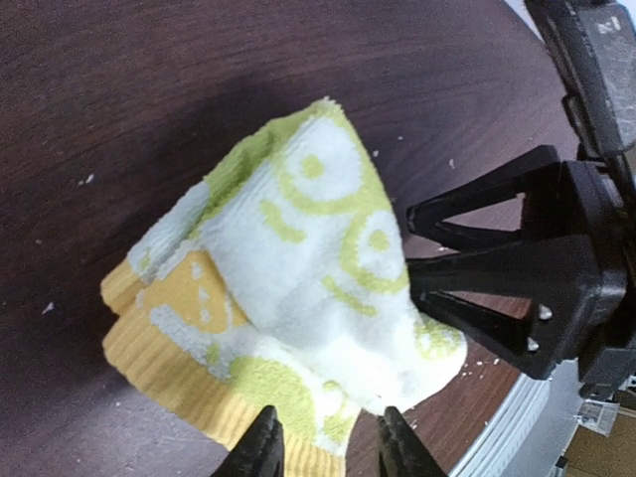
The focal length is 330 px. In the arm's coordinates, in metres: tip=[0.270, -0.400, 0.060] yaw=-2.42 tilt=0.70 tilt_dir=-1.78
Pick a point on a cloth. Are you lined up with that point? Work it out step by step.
Cloth: pixel (261, 297)
Spot straight below the gripper: (282, 384)
Error right in the picture ~ -0.012 m
Error up in the picture ~ 0.037 m
Picture right, in the arm's axes = (cos(yaw), sin(yaw)) = (cos(-2.42), sin(-2.42)) = (-0.751, -0.661)
Picture up, in the arm's axes = (-sin(yaw), cos(yaw)) = (0.661, -0.751)
Move = error right * picture right + error up * picture up = -0.012 * (-0.751, -0.661) + 0.037 * (0.661, -0.751) = (0.033, -0.020) m
New position = tip + move = (0.270, -0.400) + (0.033, -0.020) = (0.303, -0.420) m
Length of the move = sqrt(0.033**2 + (-0.020)**2) = 0.039 m
Lined up (within 0.02 m)? 0.039 >= 0.02, so no
